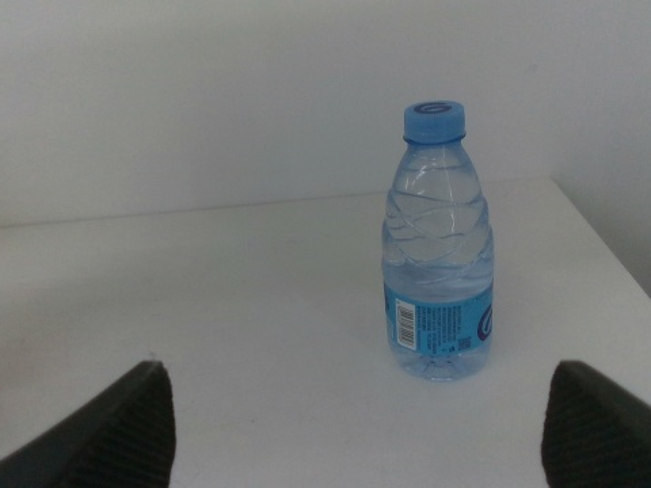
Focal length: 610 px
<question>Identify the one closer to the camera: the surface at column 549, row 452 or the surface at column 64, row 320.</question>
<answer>the surface at column 549, row 452</answer>
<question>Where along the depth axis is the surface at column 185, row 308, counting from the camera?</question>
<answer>roughly 48.1 centimetres</answer>
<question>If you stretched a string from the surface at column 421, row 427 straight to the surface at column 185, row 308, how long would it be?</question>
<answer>roughly 21.6 centimetres</answer>
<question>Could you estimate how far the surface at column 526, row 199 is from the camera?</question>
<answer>roughly 60.6 centimetres</answer>
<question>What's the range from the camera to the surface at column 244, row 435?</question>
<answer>roughly 35.5 centimetres</answer>
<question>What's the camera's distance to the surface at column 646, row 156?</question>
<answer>roughly 63.0 centimetres</answer>
